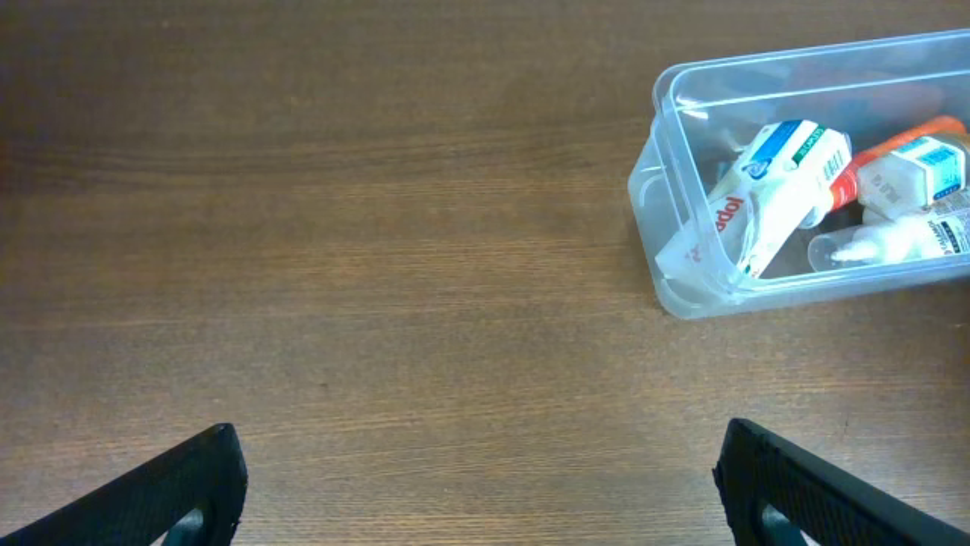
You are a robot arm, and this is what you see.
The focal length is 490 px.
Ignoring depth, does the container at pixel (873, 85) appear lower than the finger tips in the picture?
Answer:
no
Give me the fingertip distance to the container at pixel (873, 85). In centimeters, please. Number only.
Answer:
35.6
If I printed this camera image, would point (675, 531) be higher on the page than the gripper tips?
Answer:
no
